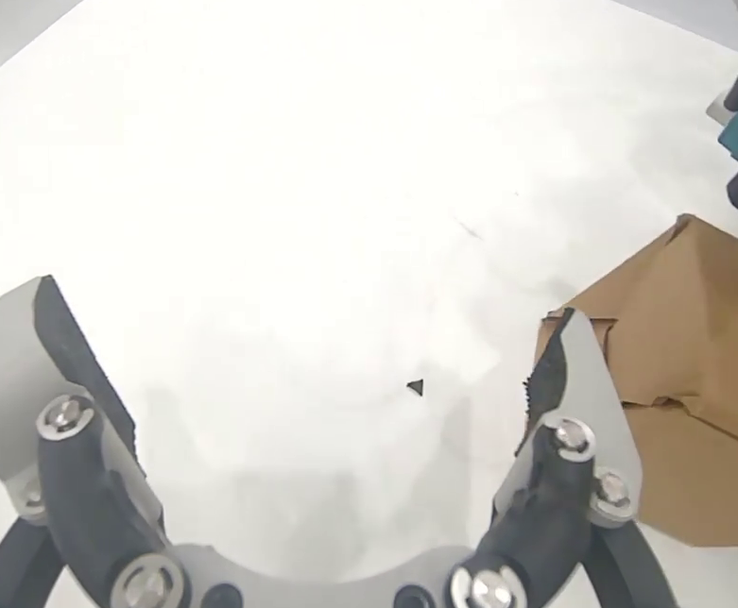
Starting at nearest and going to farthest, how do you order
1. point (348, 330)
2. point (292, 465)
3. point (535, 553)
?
point (535, 553), point (292, 465), point (348, 330)

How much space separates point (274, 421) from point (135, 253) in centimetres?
10.3

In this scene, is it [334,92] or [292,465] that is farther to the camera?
[334,92]

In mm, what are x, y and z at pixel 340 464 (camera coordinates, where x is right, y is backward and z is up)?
(-11, -177, -62)

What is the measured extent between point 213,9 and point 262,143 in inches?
5.61

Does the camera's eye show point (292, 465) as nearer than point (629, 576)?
No

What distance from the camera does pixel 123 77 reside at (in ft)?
0.838

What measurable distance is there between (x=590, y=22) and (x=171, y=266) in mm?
416

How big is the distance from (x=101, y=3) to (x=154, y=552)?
1.210 feet

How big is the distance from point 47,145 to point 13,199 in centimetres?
3.9

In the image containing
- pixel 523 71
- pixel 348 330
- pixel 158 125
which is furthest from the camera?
pixel 523 71

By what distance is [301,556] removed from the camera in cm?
15.8

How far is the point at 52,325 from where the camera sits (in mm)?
83

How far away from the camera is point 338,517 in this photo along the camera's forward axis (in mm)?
167

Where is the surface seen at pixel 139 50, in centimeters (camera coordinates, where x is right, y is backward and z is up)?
(-14.8, -27.0, 16.4)

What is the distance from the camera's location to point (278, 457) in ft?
0.568

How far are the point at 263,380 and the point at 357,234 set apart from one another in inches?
3.57

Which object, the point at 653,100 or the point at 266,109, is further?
the point at 653,100

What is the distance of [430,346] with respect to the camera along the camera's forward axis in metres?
0.211

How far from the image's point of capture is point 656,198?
294 mm

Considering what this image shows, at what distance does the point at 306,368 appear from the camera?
0.634ft

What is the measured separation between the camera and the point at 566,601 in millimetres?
170

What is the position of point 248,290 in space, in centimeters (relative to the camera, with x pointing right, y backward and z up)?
(-5.5, -20.5, 0.6)
